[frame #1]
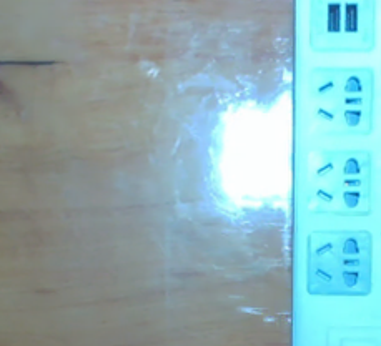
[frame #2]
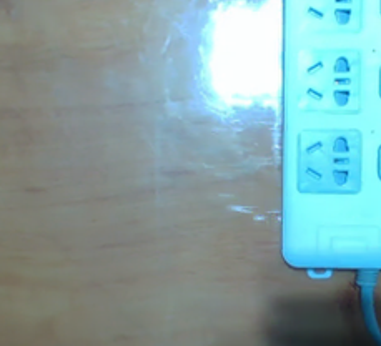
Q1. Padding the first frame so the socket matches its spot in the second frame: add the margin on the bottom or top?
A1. Bottom

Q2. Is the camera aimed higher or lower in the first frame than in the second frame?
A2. Higher

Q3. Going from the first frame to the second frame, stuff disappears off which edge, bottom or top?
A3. Top

